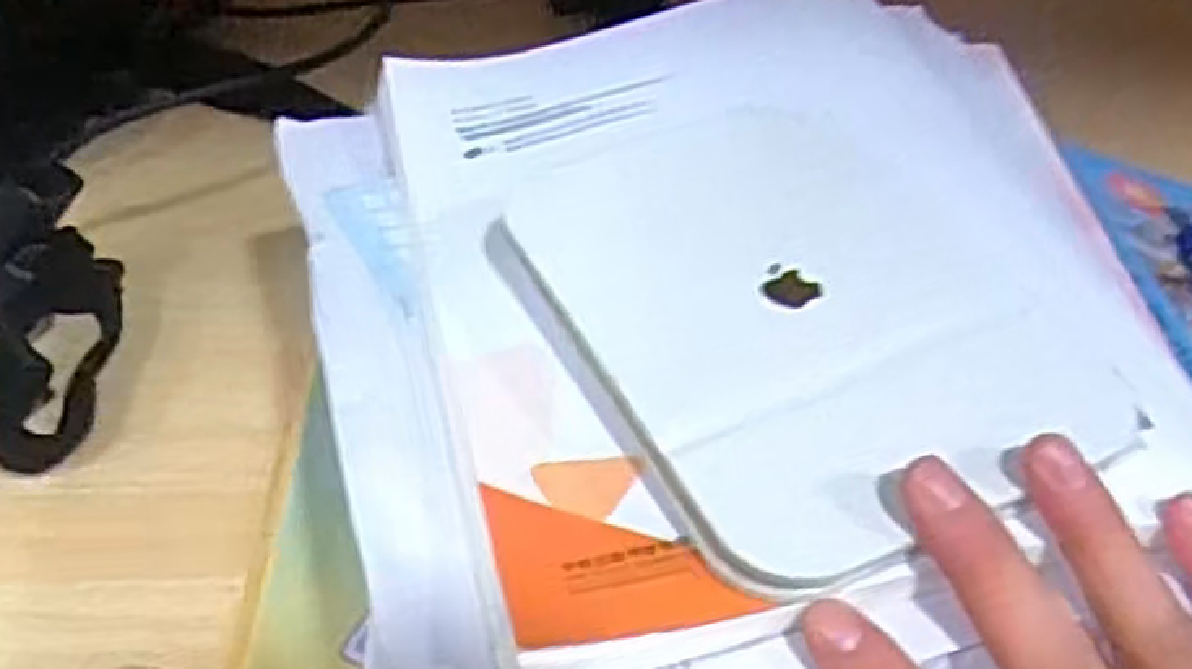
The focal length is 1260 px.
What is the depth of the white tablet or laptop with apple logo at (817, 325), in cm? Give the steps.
Edges: (629, 145), (907, 550)
Real span ≈ 13.0 cm
Apparent span = √((907 - 629)² + (550 - 145)²) = 491 px
Distance from the camera = focal length × real span / apparent span = 1260 × 13.0 / 491 = 33.4 cm
